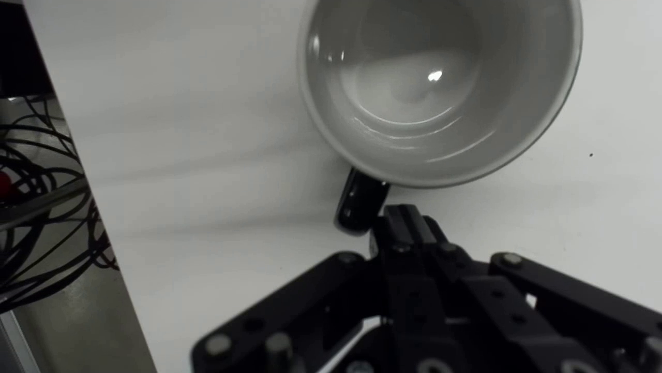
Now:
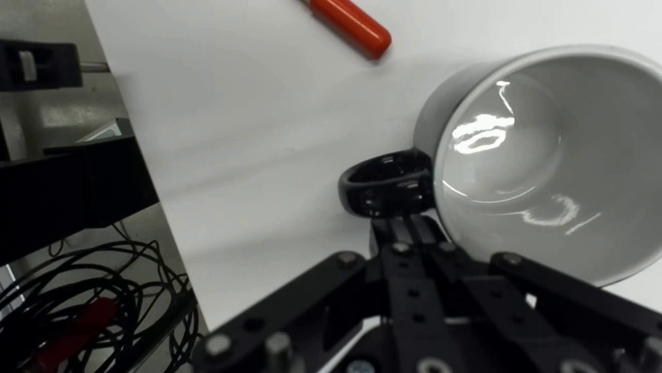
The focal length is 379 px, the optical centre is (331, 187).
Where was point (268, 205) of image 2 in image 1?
[157, 59]
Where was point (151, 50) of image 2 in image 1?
out of view
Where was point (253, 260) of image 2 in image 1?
[141, 124]
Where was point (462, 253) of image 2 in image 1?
on the gripper
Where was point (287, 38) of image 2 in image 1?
out of view
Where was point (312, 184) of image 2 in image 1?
[206, 37]
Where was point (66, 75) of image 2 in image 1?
out of view
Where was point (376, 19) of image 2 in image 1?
out of view
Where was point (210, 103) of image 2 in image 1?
out of view
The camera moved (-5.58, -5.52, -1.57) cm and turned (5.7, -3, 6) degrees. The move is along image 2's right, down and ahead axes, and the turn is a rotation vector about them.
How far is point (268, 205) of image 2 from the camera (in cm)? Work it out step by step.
Same point in image 1: (157, 59)
Lens distortion: small
Without the rotation = (157, 59) rotated by (-5.7, 3, -6) degrees = (175, 119)
Disparity in x = 175 - 268 = -93 px
Pixels from centre = 175 - 331 = -156 px
Depth = (focal length × move right - pixels from centre × move ahead) / disparity = (379 × (-5.58) - (-156) × (-1.57)) / (-93) = (-2114.82 - 244.92) / (-93) = -2359.74 / (-93) = 25.4 cm
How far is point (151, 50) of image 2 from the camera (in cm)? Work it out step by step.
Same point in image 1: out of view, so can't triangulate
Estimated depth ≈ 24.1 cm
